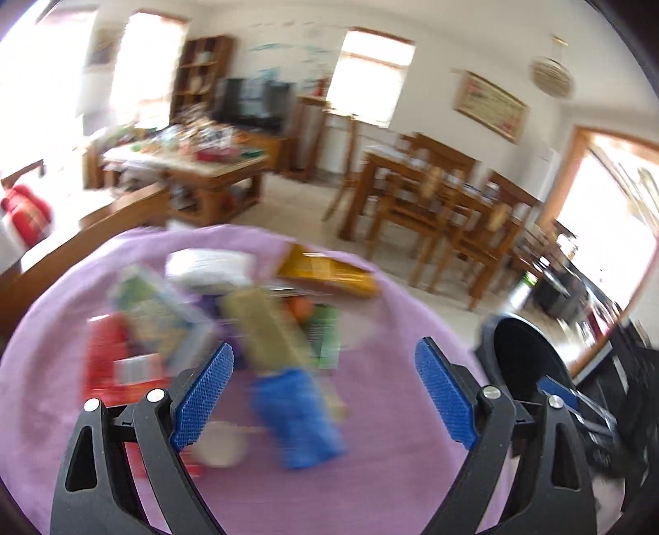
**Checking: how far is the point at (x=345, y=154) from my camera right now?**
about 319.7 cm

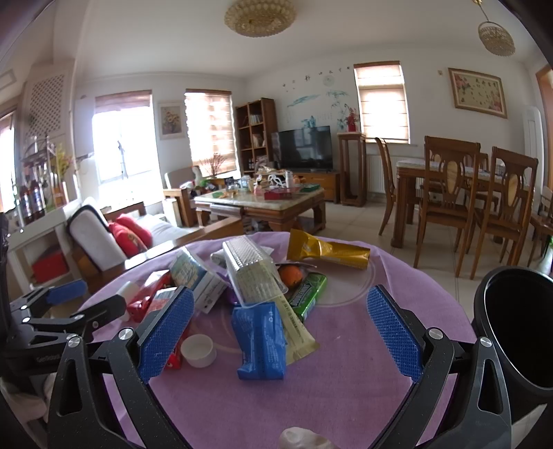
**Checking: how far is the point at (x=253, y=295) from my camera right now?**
about 20.7 cm

